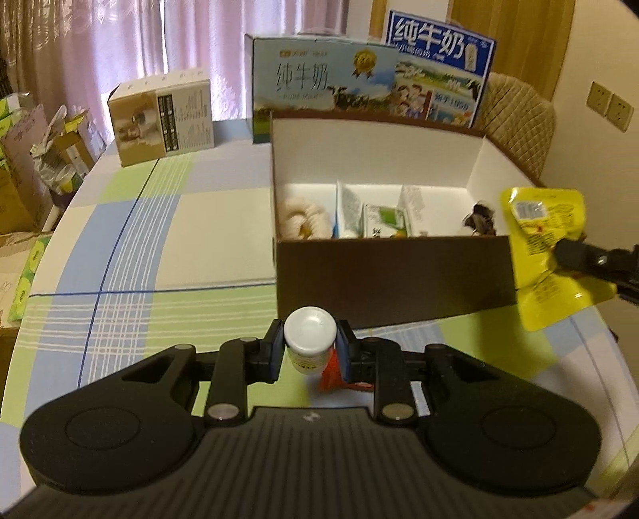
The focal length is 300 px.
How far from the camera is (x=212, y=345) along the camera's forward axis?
255 mm

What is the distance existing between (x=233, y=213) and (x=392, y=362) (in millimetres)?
336

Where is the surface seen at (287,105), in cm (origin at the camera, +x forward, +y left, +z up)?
(48.2, 4.4, 26.6)

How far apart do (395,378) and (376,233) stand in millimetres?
264

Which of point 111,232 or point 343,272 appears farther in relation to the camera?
point 111,232

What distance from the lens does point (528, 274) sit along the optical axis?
0.172 meters

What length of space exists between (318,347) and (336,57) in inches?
19.59

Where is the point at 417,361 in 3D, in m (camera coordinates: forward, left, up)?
(0.096, -0.037, -0.037)

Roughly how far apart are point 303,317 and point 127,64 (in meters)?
1.541

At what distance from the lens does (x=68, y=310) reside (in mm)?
252

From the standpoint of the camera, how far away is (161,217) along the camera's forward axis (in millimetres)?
367

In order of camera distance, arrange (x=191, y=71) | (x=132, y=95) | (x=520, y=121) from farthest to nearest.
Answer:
1. (x=520, y=121)
2. (x=191, y=71)
3. (x=132, y=95)

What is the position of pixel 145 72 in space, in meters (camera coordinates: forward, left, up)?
(1.051, 0.786, 0.861)

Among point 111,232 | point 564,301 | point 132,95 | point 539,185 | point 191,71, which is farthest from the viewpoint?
point 191,71

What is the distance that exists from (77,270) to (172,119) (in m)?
0.291

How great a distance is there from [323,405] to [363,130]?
339 millimetres

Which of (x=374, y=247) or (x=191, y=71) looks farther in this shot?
(x=191, y=71)

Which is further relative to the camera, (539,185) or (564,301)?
(539,185)

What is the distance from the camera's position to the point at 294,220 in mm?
311

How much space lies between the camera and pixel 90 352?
22.6 cm

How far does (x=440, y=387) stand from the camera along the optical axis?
7.4 centimetres

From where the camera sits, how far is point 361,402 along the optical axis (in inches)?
9.00

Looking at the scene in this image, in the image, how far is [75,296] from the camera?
0.266m
